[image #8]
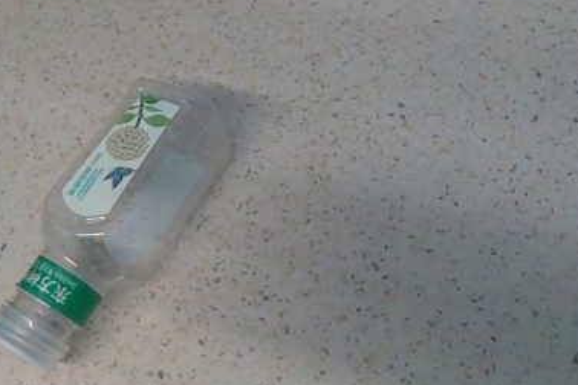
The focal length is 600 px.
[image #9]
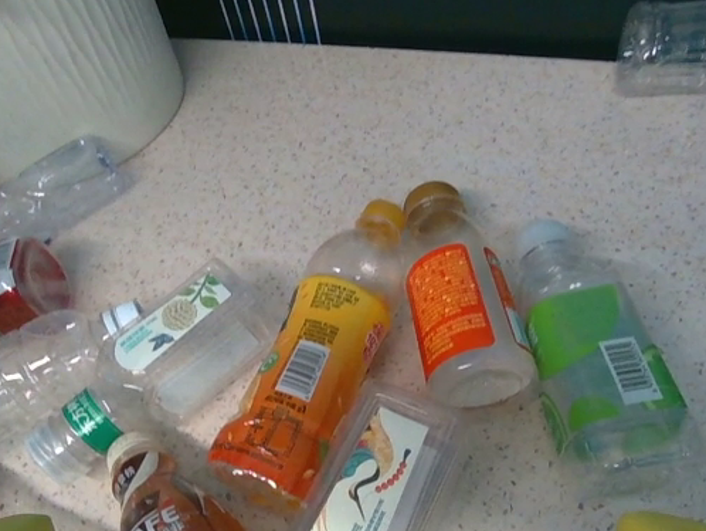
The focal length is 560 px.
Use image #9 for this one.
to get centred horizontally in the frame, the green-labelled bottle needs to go left.
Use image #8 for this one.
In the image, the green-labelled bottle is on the left.
